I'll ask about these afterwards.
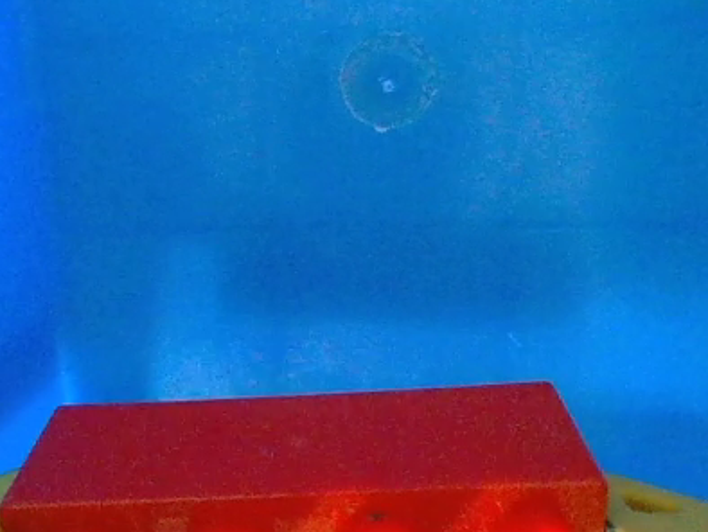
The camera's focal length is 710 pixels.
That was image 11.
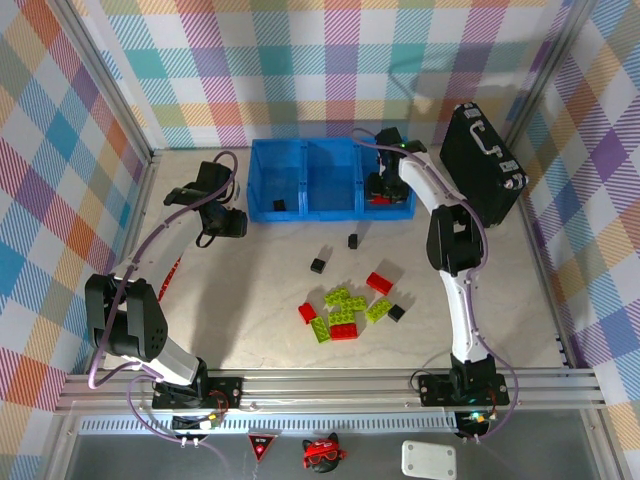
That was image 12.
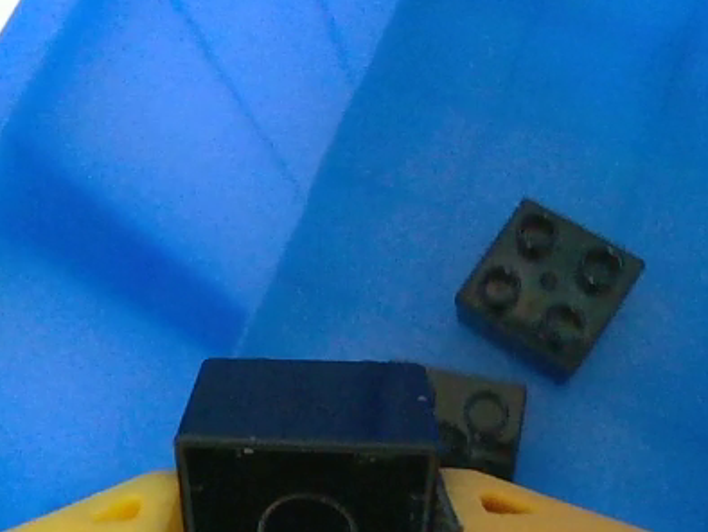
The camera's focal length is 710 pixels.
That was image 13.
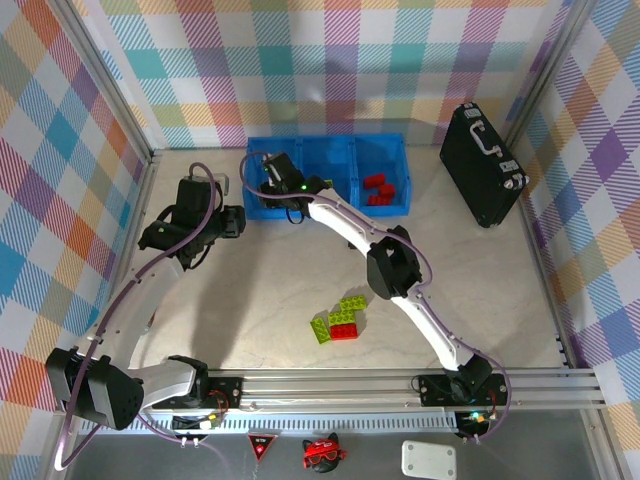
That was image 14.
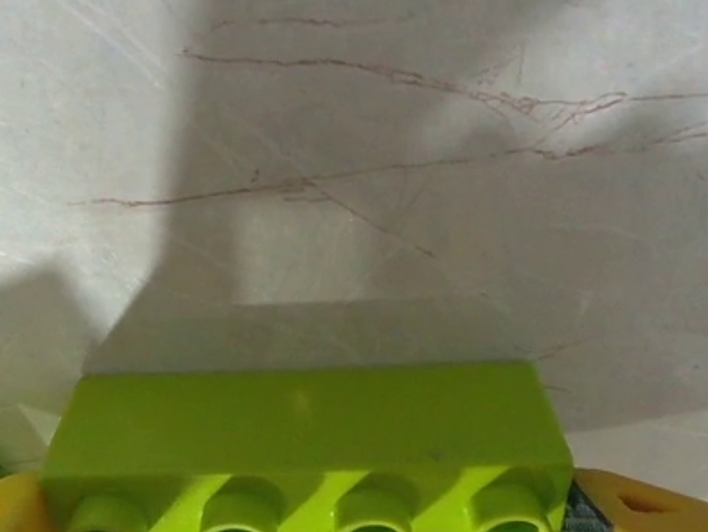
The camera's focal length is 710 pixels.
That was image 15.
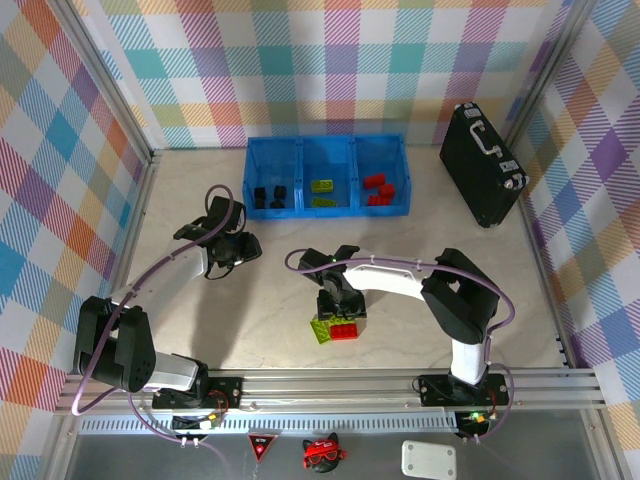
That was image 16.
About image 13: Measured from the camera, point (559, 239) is 17.1 cm away.
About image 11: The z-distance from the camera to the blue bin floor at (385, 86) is 12.2 cm.
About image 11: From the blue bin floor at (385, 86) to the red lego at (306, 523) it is 7.7 cm.
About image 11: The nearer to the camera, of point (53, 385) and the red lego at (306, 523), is the red lego at (306, 523).
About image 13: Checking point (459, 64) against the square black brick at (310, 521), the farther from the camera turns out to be point (459, 64).
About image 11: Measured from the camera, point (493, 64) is 12.1 cm away.
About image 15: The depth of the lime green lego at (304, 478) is 8.4 cm.
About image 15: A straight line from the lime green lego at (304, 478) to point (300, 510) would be 0.5 cm long.
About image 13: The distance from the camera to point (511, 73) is 20.9 cm.
